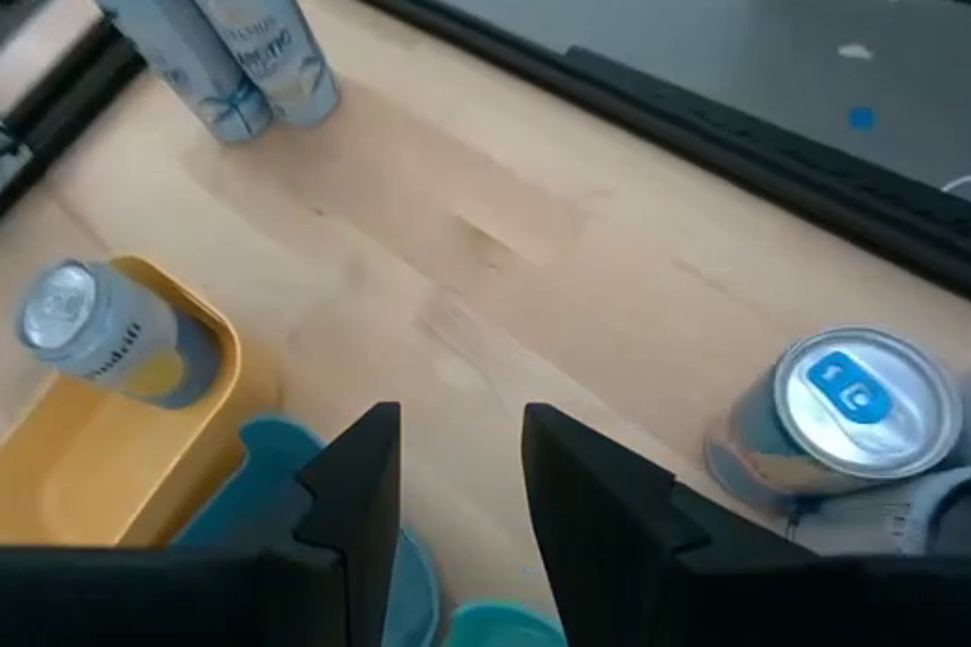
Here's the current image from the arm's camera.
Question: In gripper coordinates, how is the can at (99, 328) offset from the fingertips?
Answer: The fingertips will meet the can at (99, 328) after a gripper-frame move of 17.1 cm to the left, 5.9 cm down and 19.4 cm forward.

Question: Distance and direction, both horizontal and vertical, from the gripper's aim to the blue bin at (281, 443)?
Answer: To aim the arm at the blue bin at (281, 443), jog it 7.8 cm to the left and 12.4 cm down.

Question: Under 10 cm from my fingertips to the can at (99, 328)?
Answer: no

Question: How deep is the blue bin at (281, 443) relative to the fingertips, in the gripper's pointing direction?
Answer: Depth-wise, along the approach, the blue bin at (281, 443) lies in front of the fingers by 18.6 cm.

